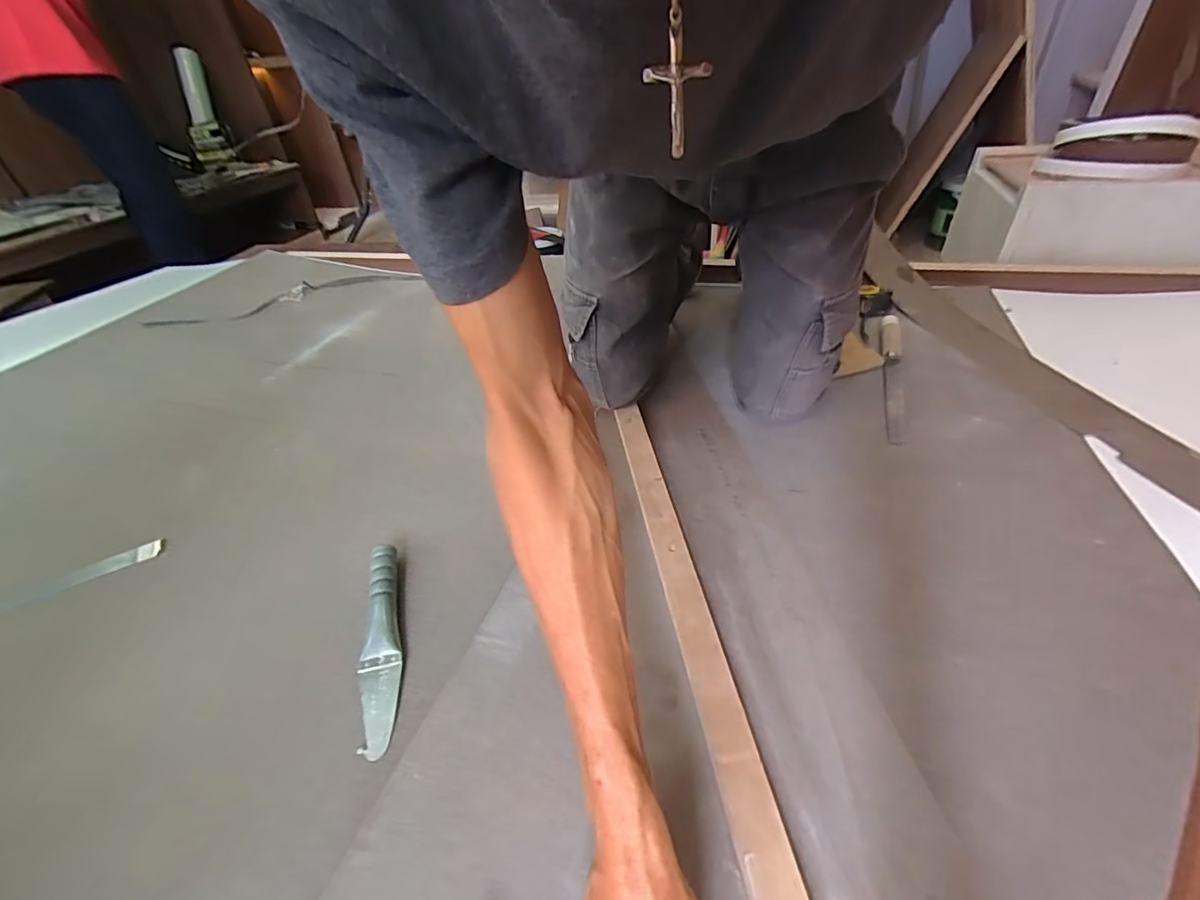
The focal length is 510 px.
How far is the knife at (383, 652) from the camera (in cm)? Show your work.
Edges: (396, 547), (368, 760)
Actual size across the line of sight ≈ 19.9 cm
Size in the image = sqrt((396 - 368)^2 + (760 - 547)^2) = 215 px
Depth = focal length * actual size / size in the image = 510 * 19.9 / 215 = 47.2 cm
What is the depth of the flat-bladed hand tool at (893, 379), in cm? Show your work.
Edges: (889, 314), (894, 445)
Actual size across the line of sight ≈ 19.5 cm
Size in the image = sqrt((894 - 889)^2 + (445 - 314)^2) = 131 px
Depth = focal length * actual size / size in the image = 510 * 19.5 / 131 = 75.9 cm
